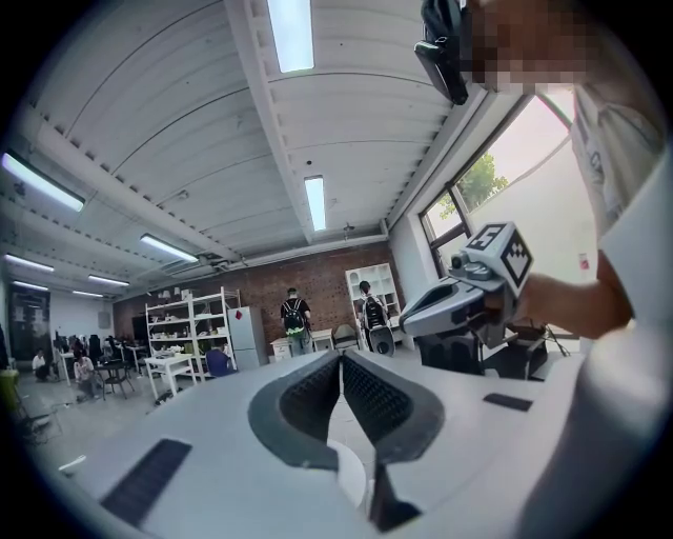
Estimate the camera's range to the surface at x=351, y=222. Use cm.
About 348.0 cm.
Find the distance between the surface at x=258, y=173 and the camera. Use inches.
About 64.2 in.
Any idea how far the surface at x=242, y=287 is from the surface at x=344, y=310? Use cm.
About 255.8 cm.
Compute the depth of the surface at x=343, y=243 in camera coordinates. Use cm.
About 354.7 cm.
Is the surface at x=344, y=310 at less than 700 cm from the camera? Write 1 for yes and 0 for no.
1
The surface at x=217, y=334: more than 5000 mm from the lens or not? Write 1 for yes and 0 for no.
0
